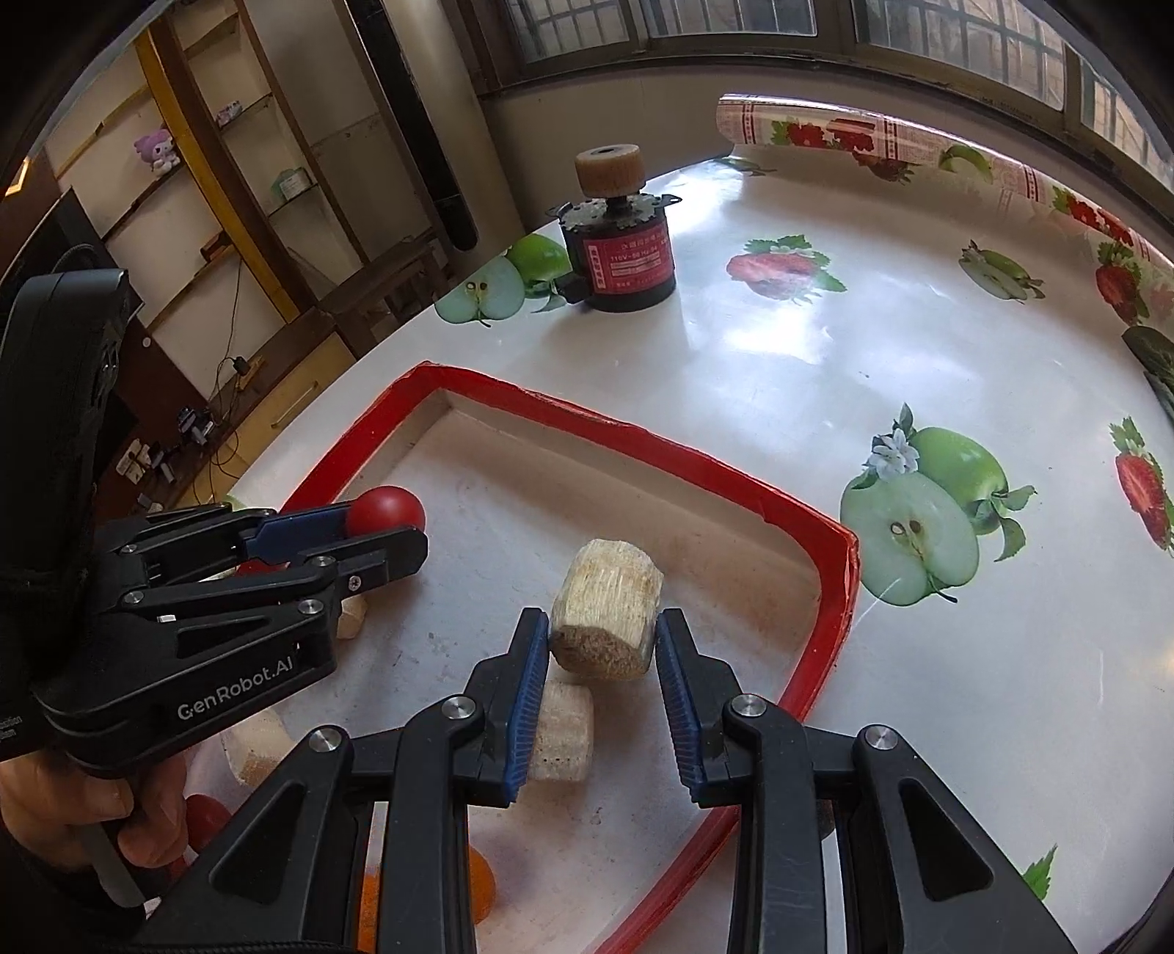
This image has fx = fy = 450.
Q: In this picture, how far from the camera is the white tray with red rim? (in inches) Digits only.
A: 7.2
